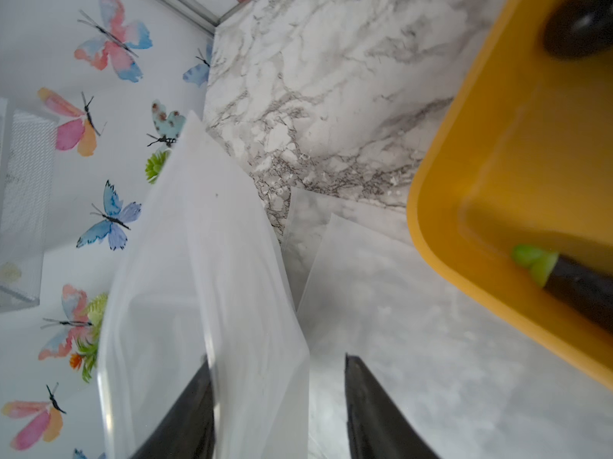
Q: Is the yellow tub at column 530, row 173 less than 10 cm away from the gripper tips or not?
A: no
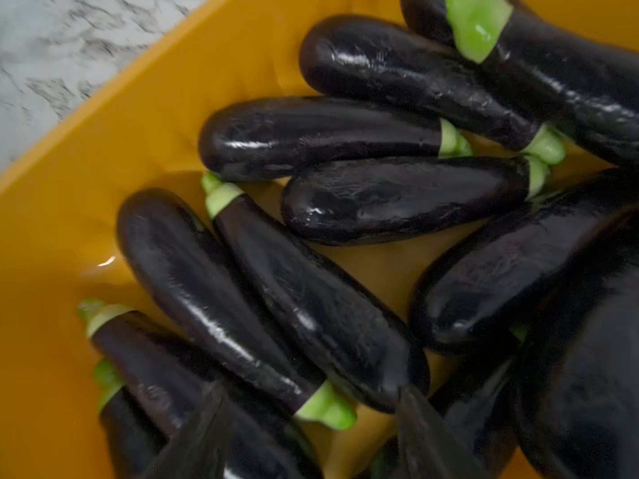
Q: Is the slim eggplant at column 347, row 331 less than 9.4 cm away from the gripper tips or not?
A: yes
